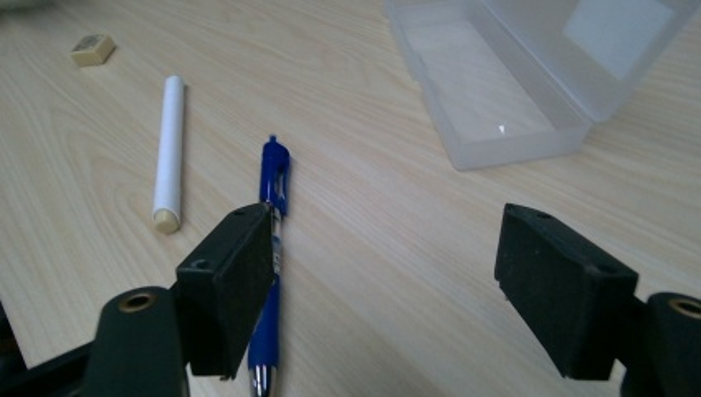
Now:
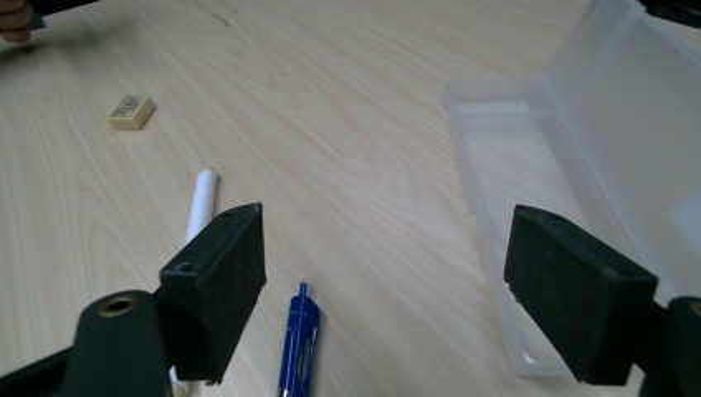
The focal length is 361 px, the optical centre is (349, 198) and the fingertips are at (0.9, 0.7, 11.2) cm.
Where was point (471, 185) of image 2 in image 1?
[413, 63]
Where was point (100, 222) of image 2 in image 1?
[75, 130]
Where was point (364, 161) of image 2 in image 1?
[317, 59]
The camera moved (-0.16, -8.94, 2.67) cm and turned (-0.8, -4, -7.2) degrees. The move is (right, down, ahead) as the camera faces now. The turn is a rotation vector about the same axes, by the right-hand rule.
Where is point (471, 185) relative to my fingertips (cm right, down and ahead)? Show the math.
Same point in image 1: (413, 63)
Lens distortion: small
Without the rotation = (413, 63) rotated by (0.8, 4, 7.2) degrees = (457, 66)
Shift in y = 66 - 185 = -119 px
Pixels from centre = 66 - 198 = -132 px
Depth = (focal length · move down - pixels from centre · move ahead) / shift = (361 · (-8.94) - (-132) · 2.67) / (-119) = (-3227.34 - (-352.44)) / (-119) = -2874.9 / (-119) = 24.2 cm
Right of the camera = (x - centre x) · depth / focal length = (471 - 349) · 24.2 / 361 = 8.2 cm
Down from the camera = (y - centre y) · depth / focal length = (185 - 198) · 24.2 / 361 = -0.9 cm
From the fingertips = (right, down, depth) - fingertips = (8.2, -0.9, 24.2) - (0.9, 0.7, 11.2) = (7.3, -1.6, 13.0) cm
Between the fingers? no
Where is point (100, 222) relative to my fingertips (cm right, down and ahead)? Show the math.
Same point in image 1: (75, 130)
Lens distortion: small
Without the rotation = (75, 130) rotated by (0.8, 4, 7.2) degrees = (122, 97)
Shift in y = 97 - 222 = -125 px
Pixels from centre = 97 - 198 = -101 px
Depth = (focal length · move down - pixels from centre · move ahead) / shift = (361 · (-8.94) - (-101) · 2.67) / (-125) = (-3227.34 - (-269.67)) / (-125) = -2957.67 / (-125) = 23.7 cm
Right of the camera ≈ -16.6 cm
Down from the camera ≈ 1.6 cm
From the fingertips = (right, down, depth) - fingertips = (-16.6, 1.6, 23.7) - (0.9, 0.7, 11.2) = (-17.5, 0.9, 12.5) cm
Between the fingers? no
